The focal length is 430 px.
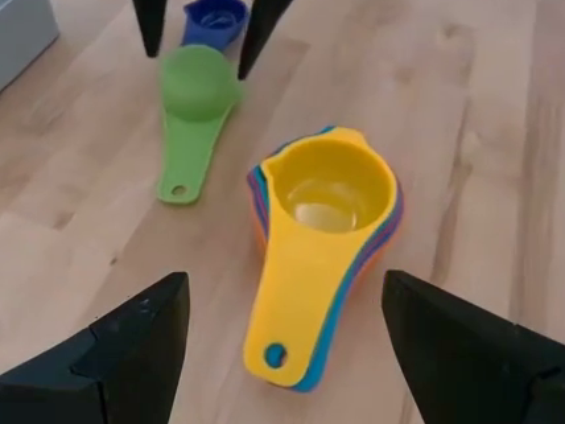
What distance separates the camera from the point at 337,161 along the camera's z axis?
0.825 ft

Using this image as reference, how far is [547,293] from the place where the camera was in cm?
27.4

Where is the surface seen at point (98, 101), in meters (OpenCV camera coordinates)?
(-0.154, -0.093, 0.348)

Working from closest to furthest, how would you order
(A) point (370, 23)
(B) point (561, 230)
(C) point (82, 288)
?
(C) point (82, 288)
(B) point (561, 230)
(A) point (370, 23)

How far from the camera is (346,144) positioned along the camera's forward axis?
24.5 centimetres

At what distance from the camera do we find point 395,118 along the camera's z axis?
13.81 inches

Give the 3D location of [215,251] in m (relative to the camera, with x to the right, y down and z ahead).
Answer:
(-0.044, 0.026, 0.277)

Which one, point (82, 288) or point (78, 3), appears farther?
point (78, 3)

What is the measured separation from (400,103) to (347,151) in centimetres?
13.9

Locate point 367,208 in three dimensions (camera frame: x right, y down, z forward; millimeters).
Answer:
(48, -2, 246)

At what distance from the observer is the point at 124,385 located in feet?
0.21

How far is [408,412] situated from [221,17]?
0.35 m

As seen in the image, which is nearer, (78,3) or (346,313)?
(346,313)

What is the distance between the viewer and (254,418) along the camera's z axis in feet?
0.74

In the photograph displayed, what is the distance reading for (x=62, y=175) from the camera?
1.001 feet

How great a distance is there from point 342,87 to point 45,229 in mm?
257

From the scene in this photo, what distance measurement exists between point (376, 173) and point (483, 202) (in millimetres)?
113

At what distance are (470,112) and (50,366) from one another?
0.37m

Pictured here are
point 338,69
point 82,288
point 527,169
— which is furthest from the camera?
point 338,69

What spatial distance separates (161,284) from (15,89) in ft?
1.14

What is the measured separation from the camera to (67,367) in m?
0.06

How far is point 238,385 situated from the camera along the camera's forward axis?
9.17 inches

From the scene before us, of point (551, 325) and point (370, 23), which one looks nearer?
point (551, 325)
